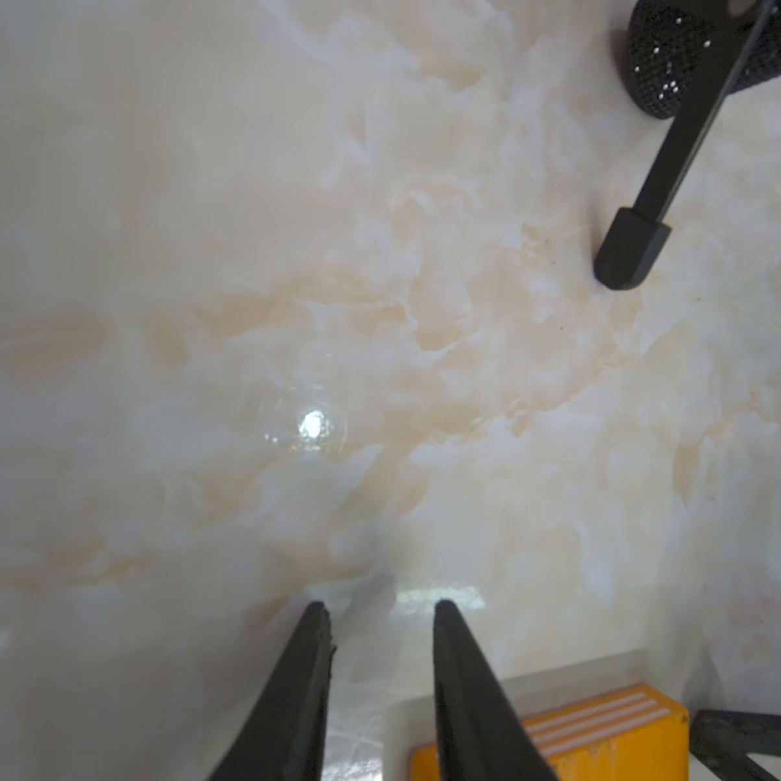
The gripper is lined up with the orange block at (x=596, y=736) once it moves 5.5 centimetres right and 4.1 centimetres down.
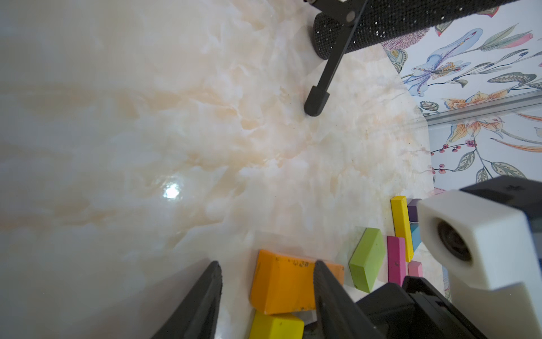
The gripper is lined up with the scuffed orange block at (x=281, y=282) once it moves 0.7 centimetres right and 1.7 centimetres down.
